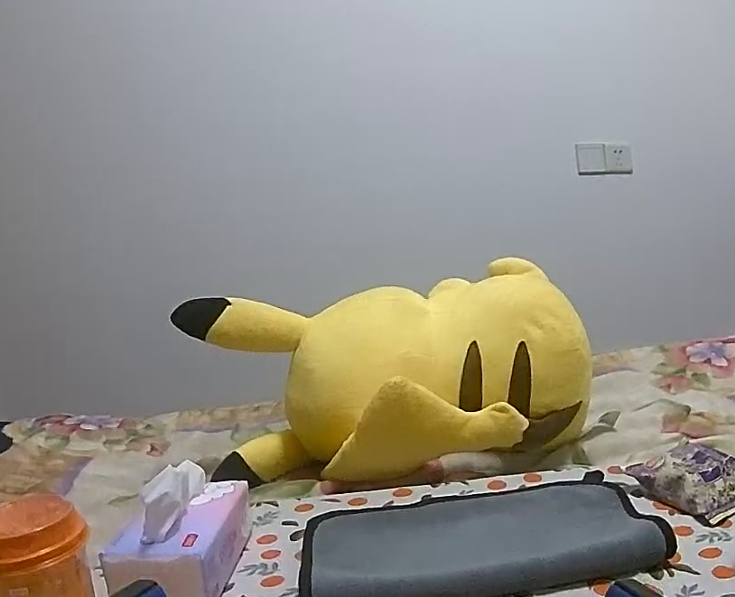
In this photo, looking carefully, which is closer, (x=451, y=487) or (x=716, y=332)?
(x=451, y=487)

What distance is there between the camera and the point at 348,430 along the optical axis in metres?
0.770

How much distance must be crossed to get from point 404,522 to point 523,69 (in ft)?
5.168

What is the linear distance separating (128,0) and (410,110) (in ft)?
2.954

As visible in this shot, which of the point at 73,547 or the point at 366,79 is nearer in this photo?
the point at 73,547

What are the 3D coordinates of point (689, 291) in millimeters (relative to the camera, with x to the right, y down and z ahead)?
(980, -54, 1903)

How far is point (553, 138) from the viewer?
73.08 inches

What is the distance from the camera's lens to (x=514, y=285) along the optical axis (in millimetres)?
849

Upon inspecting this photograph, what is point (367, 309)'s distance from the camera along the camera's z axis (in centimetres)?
83.2

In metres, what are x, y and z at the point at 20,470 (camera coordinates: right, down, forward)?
(-0.490, 0.219, 0.831)

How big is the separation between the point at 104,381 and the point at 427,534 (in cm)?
157.7

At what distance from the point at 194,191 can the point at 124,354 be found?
1.693 ft

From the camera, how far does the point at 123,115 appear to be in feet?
5.956

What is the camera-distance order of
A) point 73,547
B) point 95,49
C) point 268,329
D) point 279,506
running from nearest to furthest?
point 73,547, point 279,506, point 268,329, point 95,49

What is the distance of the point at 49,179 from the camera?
1.827 m

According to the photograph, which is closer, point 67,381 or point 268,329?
point 268,329

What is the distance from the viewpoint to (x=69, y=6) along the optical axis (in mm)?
1771

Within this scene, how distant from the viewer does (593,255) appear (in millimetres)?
1891

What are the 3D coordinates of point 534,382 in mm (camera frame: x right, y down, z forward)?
(198, 97, 780)

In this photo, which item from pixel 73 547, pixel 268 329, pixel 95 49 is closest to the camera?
pixel 73 547

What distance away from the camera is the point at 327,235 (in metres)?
1.871

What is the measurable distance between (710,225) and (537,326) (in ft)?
4.603

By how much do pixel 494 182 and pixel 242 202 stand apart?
0.701m
